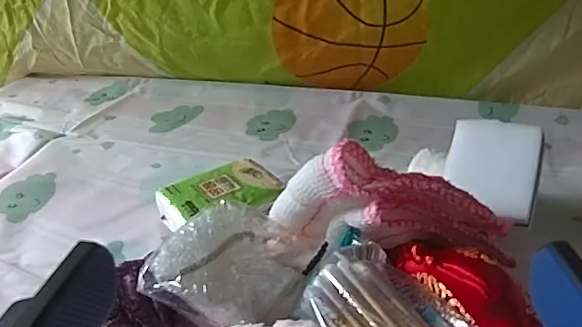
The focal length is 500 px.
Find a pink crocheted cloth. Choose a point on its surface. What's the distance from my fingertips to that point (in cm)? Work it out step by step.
Where the fingertips would meet: pixel (319, 234), depth ≈ 13.1 cm
Pink crocheted cloth: pixel (342, 185), depth ≈ 21.0 cm
Forward = object depth − fingertip depth = 21.0 − 13.1 = 7.9 cm
Right of the fingertips ≈ 0.9 cm
Down from the fingertips ≈ 0.0 cm
Total distance = √(forward² + right² + down²) = √(7.9² + 0.9² + 0.0²) = 8.0 cm
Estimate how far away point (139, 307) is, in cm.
19.2
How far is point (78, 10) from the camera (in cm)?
51.4
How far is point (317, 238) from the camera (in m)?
0.257
